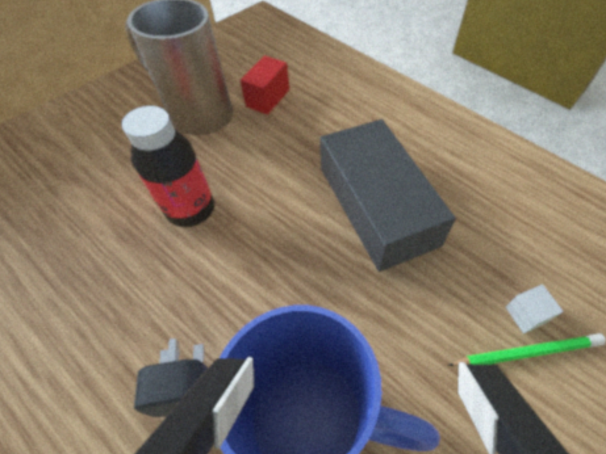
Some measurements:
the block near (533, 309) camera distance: 10 inches
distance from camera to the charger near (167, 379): 9 inches
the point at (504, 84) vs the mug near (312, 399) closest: The mug near (312, 399)
